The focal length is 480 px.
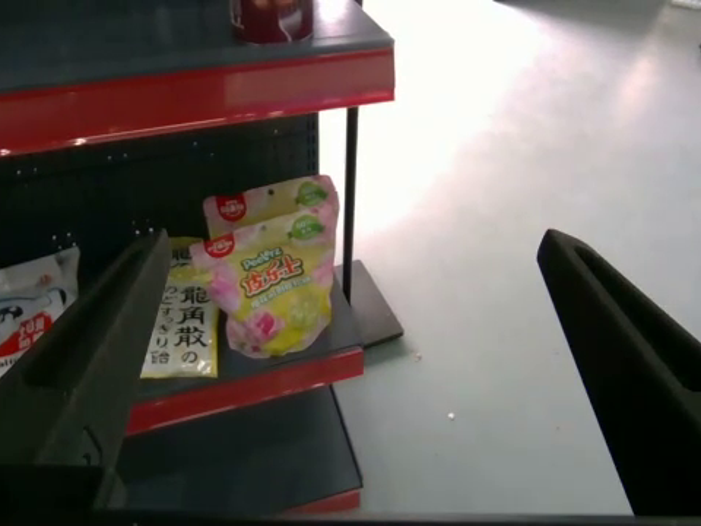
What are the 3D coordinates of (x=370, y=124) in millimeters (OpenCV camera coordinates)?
(89, -657, 2309)

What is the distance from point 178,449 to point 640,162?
2229mm

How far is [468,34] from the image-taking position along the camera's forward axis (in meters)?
3.108

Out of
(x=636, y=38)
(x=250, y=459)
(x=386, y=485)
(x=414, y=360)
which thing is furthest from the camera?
(x=636, y=38)

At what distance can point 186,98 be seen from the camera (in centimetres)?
35.2

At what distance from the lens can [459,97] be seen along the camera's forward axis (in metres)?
2.541

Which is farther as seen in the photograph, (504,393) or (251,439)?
(504,393)

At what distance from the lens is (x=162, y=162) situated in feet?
2.476

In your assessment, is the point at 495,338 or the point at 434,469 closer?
the point at 434,469

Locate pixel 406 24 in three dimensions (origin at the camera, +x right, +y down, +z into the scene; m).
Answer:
(0.357, -1.547, 3.146)

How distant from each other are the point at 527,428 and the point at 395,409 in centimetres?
36.1

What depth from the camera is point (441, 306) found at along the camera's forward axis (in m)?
1.599

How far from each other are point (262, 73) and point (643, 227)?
199.2 centimetres

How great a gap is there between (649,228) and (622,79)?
4.152 ft

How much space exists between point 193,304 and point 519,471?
981mm

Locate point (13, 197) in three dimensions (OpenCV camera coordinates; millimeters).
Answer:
(-522, -101, 706)

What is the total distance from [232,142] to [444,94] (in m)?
2.024

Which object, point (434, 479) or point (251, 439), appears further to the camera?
point (434, 479)

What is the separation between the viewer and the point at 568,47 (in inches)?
120.27

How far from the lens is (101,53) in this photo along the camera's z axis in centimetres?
36.0

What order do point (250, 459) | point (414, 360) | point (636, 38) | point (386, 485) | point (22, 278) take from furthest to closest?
point (636, 38), point (414, 360), point (386, 485), point (250, 459), point (22, 278)

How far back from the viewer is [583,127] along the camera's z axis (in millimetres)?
2401

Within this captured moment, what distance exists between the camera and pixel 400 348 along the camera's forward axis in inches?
57.84
